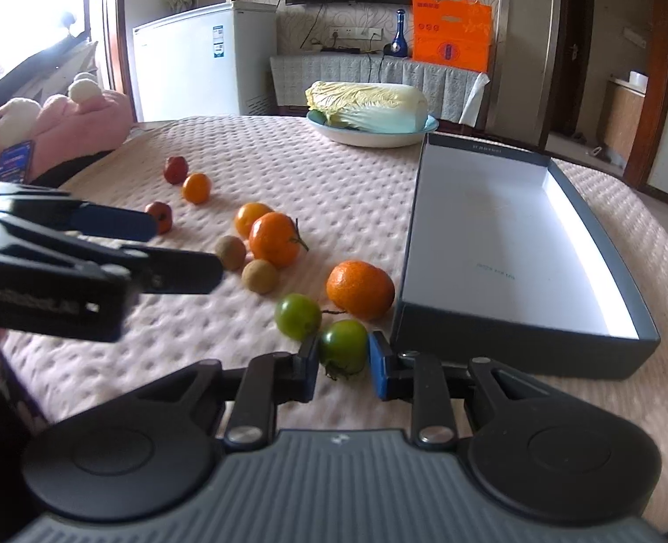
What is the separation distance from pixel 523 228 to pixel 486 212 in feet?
0.139

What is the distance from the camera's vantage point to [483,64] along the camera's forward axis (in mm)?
1261

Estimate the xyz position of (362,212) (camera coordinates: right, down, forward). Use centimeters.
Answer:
(2.6, -5.4, 29.9)

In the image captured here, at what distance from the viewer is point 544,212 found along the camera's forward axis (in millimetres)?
310

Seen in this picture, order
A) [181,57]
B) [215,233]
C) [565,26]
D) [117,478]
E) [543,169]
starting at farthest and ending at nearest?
[181,57], [565,26], [543,169], [215,233], [117,478]

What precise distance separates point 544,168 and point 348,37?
6.850 ft

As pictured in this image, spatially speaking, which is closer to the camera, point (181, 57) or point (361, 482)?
point (361, 482)

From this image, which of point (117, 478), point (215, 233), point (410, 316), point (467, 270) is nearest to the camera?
point (117, 478)

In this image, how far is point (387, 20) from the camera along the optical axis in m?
1.634

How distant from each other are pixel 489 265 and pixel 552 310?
0.211ft

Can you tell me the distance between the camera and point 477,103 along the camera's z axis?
4.574ft

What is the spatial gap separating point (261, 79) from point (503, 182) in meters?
2.088

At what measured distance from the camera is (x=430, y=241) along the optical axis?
265 mm

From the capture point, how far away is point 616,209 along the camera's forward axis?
0.332 meters

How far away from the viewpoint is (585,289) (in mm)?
225

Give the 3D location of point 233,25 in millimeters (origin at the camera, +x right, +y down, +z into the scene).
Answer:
(-601, -1438, 1453)

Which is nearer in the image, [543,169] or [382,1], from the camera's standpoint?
[543,169]

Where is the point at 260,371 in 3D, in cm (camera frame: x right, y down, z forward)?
(-2.0, 2.7, 8.5)

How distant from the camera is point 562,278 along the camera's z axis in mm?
237

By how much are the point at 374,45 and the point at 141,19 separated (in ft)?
6.439

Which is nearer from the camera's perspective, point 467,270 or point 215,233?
point 467,270

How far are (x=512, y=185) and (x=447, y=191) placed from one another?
96 millimetres

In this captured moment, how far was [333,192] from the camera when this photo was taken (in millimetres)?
329
